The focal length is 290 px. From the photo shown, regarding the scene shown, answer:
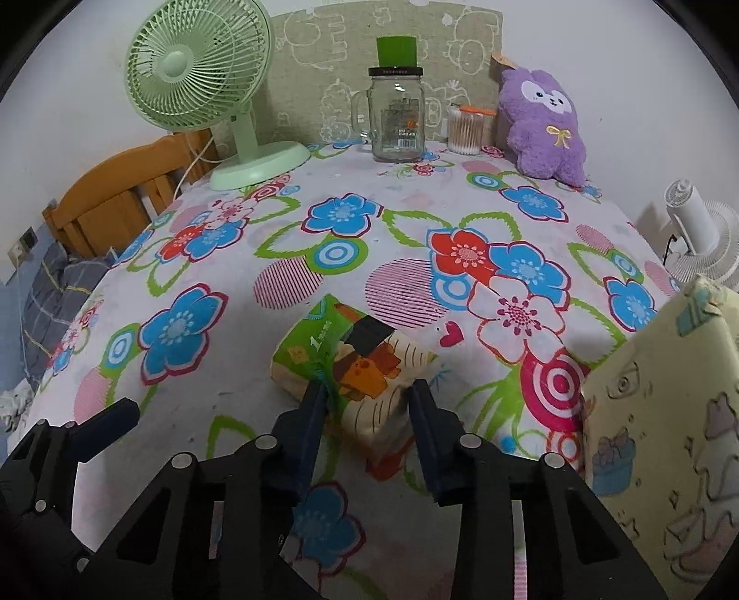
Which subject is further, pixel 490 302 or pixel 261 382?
pixel 490 302

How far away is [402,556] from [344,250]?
0.209m

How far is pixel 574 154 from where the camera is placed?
28.4 centimetres

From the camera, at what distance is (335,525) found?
100 mm

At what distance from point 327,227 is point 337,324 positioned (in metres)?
0.145

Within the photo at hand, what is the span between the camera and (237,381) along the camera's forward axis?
0.500ft

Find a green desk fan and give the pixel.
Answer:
(199,74)

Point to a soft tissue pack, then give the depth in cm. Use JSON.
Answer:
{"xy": [365, 369], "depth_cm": 12.0}

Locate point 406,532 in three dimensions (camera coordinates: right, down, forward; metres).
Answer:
(0.017, 0.094, 0.096)

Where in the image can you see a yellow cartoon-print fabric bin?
(670, 416)

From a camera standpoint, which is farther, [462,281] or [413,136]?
[413,136]

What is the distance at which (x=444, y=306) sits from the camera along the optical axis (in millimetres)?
178

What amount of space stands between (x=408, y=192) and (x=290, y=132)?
1.099 ft

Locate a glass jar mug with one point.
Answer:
(397, 116)

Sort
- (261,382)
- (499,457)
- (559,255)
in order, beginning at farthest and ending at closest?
(559,255) > (261,382) > (499,457)

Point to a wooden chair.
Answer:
[116, 203]

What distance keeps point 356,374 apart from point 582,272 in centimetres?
21.3

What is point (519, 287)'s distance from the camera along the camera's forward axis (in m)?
0.184

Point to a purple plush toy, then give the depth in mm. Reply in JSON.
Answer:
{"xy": [545, 125], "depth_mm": 277}

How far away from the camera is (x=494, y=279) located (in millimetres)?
192

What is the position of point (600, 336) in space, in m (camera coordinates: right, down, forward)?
(0.163, 0.014, 0.149)

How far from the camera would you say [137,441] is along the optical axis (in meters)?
0.124

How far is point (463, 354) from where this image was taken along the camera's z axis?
15.4 cm
